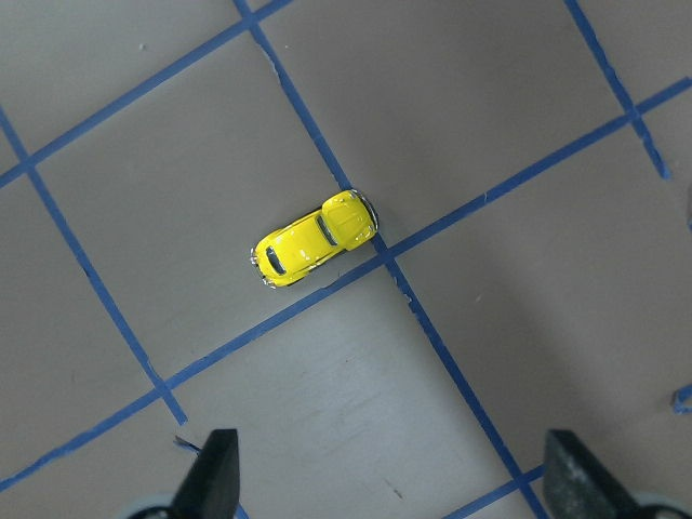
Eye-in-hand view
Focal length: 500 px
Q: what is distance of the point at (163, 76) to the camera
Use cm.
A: ~40.5 cm
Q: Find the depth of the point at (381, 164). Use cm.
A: ~40.9 cm
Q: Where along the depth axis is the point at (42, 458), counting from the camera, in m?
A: ~0.446 m
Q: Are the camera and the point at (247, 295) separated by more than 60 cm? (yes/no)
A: no
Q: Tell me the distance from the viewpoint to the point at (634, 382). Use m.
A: ~0.424 m
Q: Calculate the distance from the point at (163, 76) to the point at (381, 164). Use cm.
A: ~19.0 cm
